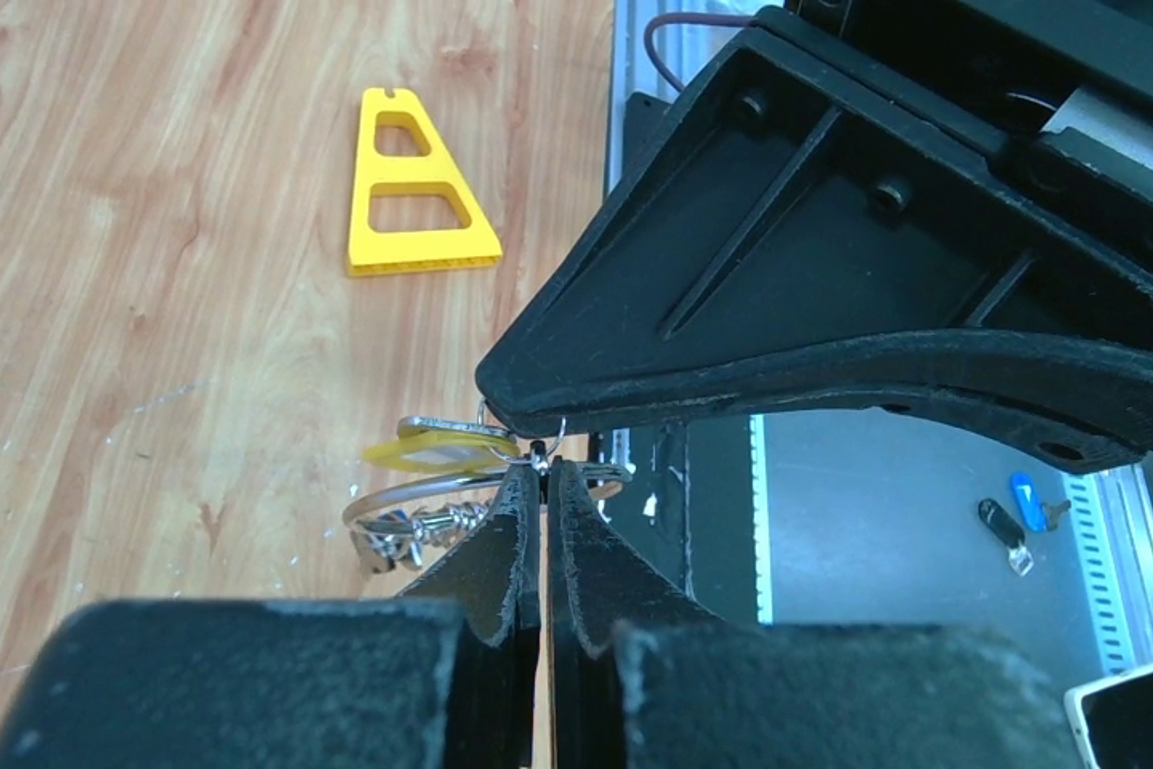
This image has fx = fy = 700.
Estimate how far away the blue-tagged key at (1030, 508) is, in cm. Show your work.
Actual span ≈ 4.9 cm
Endpoints: (1017, 474), (1039, 530)
Span in pixels = √((1039 - 1017)² + (530 - 474)²) = 60 px
Depth = focal length · actual span / span in pixels = 700 · 4.9 / 60 = 57.2 cm
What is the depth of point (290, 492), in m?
0.361
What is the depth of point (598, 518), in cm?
11.1
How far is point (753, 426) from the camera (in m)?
0.494
